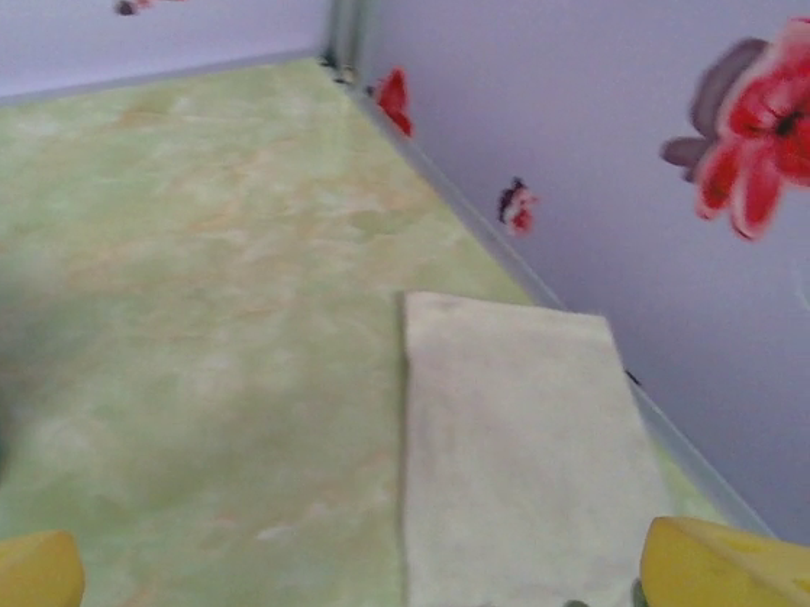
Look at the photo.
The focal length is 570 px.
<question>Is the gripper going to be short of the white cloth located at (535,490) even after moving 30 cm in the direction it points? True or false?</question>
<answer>False.</answer>
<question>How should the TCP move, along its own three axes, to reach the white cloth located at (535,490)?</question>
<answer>Right 8.8 cm, down 11.1 cm and forward 14.6 cm.</answer>
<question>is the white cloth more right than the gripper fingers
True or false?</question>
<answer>True.</answer>
